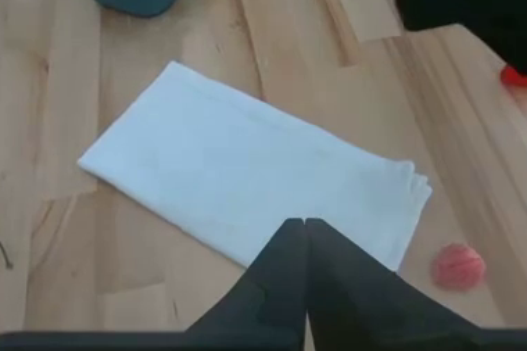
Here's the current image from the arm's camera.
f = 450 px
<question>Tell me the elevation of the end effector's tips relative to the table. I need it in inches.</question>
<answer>7.4 inches</answer>
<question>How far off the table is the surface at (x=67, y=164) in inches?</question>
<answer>0.0 inches</answer>
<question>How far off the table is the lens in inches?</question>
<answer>11.5 inches</answer>
